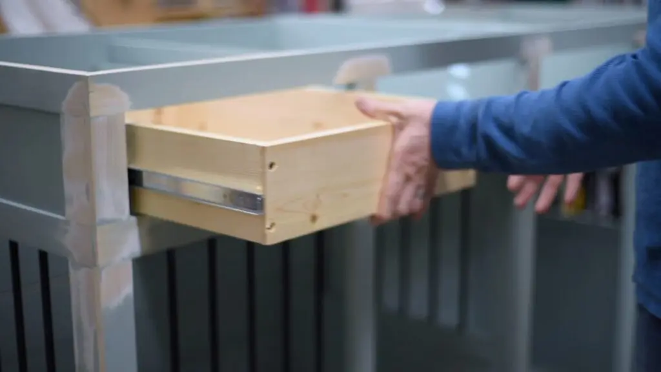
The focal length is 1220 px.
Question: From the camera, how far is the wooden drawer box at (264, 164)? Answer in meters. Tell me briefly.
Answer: The range from the camera to the wooden drawer box at (264, 164) is 1.33 meters.

